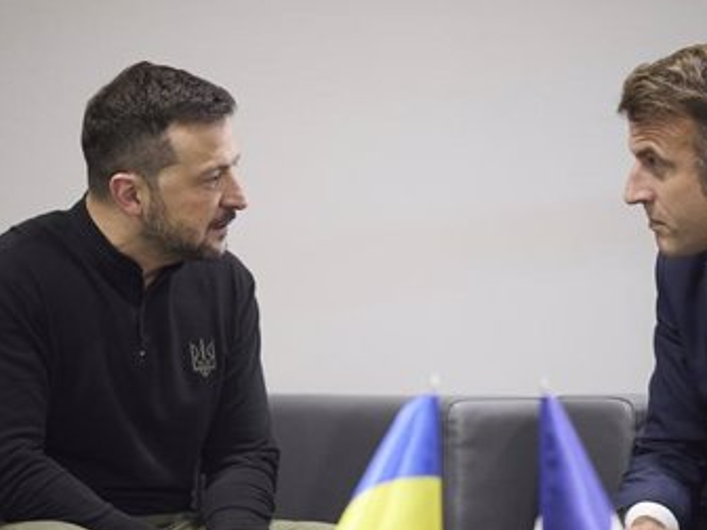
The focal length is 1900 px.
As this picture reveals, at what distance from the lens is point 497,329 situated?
4443 millimetres

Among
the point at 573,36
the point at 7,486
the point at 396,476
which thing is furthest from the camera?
the point at 573,36

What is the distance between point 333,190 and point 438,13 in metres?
0.51

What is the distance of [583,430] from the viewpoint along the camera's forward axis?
10.7ft

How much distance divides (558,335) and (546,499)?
286 cm

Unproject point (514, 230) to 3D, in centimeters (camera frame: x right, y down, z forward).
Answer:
(38, -8, 449)

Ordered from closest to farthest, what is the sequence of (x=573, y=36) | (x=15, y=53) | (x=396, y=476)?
1. (x=396, y=476)
2. (x=15, y=53)
3. (x=573, y=36)

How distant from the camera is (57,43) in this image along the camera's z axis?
3.94 m

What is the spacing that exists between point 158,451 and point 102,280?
0.30 meters

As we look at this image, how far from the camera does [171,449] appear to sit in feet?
10.3

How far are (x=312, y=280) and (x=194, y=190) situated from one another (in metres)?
1.13

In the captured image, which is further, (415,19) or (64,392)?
(415,19)

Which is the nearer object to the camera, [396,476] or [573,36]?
[396,476]

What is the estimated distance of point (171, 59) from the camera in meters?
4.05

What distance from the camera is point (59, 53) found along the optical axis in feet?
12.9

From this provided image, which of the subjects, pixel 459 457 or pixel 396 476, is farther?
pixel 459 457

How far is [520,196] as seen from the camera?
4.51 metres

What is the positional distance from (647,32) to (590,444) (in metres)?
1.75

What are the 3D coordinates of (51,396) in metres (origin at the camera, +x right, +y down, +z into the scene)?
(-0.48, 0.21, 3.03)

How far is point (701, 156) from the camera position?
2.90m

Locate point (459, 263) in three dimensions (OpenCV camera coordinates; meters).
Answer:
(0.25, 0.00, 4.40)

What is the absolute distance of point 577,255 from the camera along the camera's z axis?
181 inches

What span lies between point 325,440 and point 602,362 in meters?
1.33
